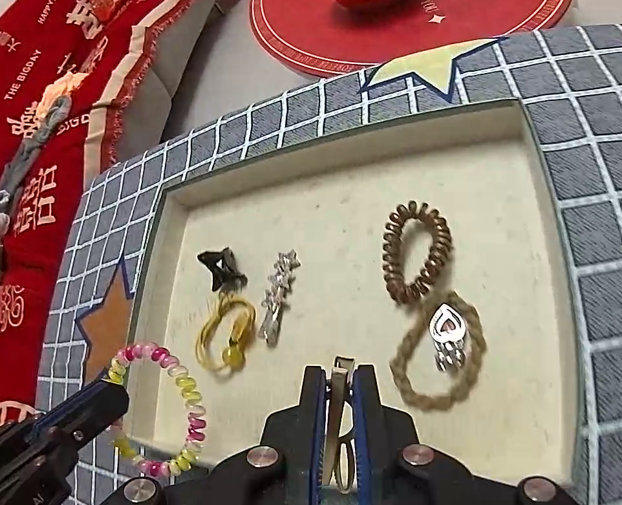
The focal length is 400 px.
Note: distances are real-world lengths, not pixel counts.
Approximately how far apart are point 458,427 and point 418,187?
0.146 m

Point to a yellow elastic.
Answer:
(227, 336)

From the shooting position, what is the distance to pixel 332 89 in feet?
1.083

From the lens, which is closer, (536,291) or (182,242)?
(536,291)

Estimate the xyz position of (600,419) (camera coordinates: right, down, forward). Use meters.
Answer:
(0.140, 0.079, 0.143)

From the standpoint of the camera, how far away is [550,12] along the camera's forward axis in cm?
39.7

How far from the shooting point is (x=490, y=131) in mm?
225

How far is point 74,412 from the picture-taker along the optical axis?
0.158 metres

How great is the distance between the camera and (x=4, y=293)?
80.5 cm

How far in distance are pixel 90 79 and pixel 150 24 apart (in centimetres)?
31.6

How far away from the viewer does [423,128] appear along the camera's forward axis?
0.235 meters

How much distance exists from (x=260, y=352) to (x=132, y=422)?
4.65 inches

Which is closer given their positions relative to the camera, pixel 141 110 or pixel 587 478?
pixel 587 478

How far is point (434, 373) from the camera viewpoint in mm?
194

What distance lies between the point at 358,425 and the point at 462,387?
0.379 feet

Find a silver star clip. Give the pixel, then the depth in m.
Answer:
(275, 304), 0.251 m

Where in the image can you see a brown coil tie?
[418, 252]

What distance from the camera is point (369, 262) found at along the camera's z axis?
23.8 centimetres

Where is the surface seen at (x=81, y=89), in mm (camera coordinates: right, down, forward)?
(-777, -559, 1102)

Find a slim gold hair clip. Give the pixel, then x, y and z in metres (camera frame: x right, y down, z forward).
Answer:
(340,420), at (0.009, 0.054, 0.120)

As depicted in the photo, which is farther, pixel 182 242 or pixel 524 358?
pixel 182 242
